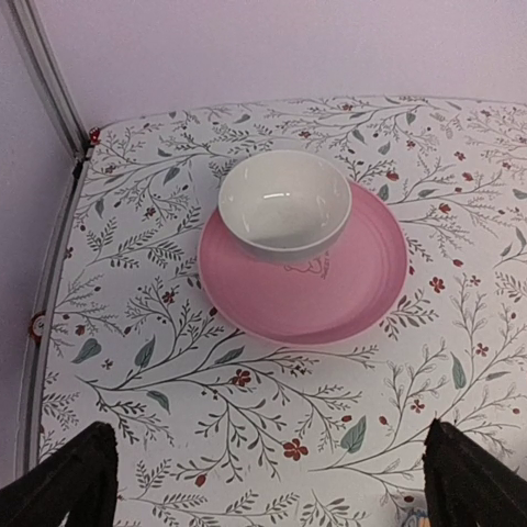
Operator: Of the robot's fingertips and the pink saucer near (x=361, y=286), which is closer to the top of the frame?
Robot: The pink saucer near (x=361, y=286)
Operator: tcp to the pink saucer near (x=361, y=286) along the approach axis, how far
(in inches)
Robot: 9.4
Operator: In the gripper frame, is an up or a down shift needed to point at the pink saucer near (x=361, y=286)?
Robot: down
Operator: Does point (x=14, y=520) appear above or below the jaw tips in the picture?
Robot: Below
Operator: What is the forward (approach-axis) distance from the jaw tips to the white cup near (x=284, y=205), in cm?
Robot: 29.1
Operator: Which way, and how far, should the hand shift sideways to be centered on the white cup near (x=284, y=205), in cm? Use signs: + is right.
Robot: +1.4
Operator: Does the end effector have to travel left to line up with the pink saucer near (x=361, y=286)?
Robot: No
